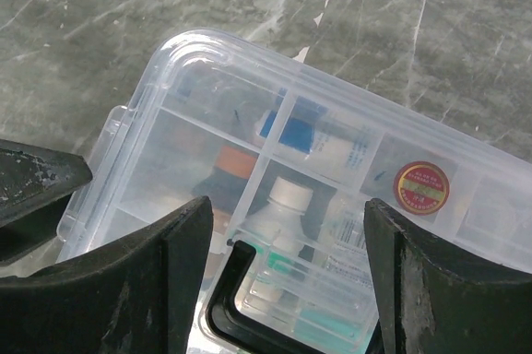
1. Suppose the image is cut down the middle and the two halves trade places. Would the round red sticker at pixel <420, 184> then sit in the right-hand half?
no
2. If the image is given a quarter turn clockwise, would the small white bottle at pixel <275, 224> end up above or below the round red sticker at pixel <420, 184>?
above
